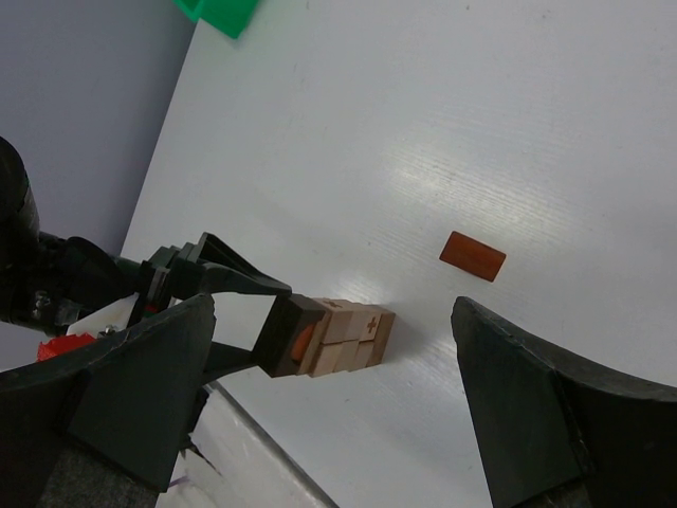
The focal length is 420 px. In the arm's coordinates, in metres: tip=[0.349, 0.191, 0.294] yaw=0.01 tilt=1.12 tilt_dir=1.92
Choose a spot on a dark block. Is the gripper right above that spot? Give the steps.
Dark block: at (286, 336)
Where the gripper would land: (520, 307)
Offset right in the image ≈ -0.136 m
Offset up in the image ≈ -0.022 m
Image right, in the arm's axes = (cos(yaw), sin(yaw)) = (cos(0.01), sin(0.01)) = (1.000, 0.010)
Image up, in the arm's axes = (-sin(yaw), cos(yaw)) = (-0.010, 1.000)
Move = offset right × image right + offset up × image up = -0.136 × (1.000, 0.010) + (-0.022) × (-0.010, 1.000) = (-0.136, -0.023) m
Goal = tip + move = (0.349, 0.191) + (-0.136, -0.023) = (0.213, 0.168) m
Distance to move = √((-0.136)² + (-0.023)²) = 0.138 m
Lined up (within 0.02 m)? 0.138 ≥ 0.02, so no
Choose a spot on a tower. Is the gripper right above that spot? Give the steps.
Tower: at (349, 336)
Where the gripper would land: (520, 307)
Offset right in the image ≈ -0.131 m
Offset up in the image ≈ -0.025 m
Image right, in the arm's axes = (cos(yaw), sin(yaw)) = (cos(0.01), sin(0.01)) = (1.000, 0.010)
Image up, in the arm's axes = (-sin(yaw), cos(yaw)) = (-0.010, 1.000)
Move = offset right × image right + offset up × image up = -0.131 × (1.000, 0.010) + (-0.025) × (-0.010, 1.000) = (-0.131, -0.026) m
Goal = tip + move = (0.349, 0.191) + (-0.131, -0.026) = (0.218, 0.165) m
Distance to move = √((-0.131)² + (-0.026)²) = 0.134 m
Lined up (within 0.02 m)? 0.134 ≥ 0.02, so no
